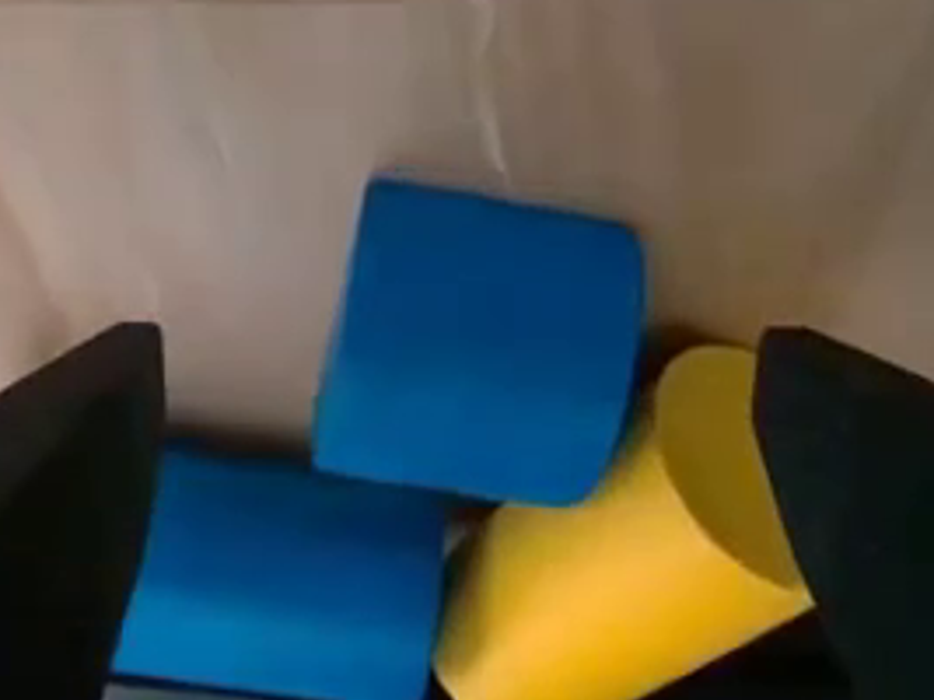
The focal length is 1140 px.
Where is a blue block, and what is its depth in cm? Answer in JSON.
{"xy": [473, 397], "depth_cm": 11.6}
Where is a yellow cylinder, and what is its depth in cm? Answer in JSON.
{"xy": [620, 586], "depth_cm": 12.8}
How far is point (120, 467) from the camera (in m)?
0.092
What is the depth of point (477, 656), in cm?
14.9
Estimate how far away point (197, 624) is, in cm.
14.4
